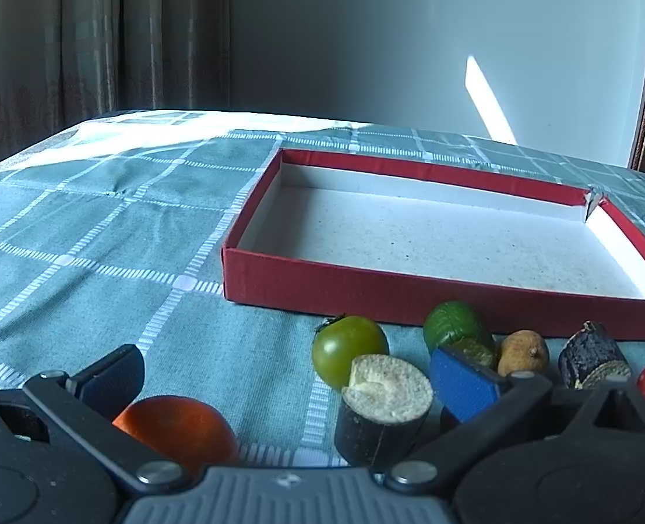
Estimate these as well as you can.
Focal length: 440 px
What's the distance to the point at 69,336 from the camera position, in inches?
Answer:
8 inches
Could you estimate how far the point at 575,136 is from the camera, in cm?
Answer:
99 centimeters
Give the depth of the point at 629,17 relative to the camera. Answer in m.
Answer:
0.78 meters
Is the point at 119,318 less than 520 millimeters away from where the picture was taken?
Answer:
yes
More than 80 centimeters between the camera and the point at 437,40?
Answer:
yes
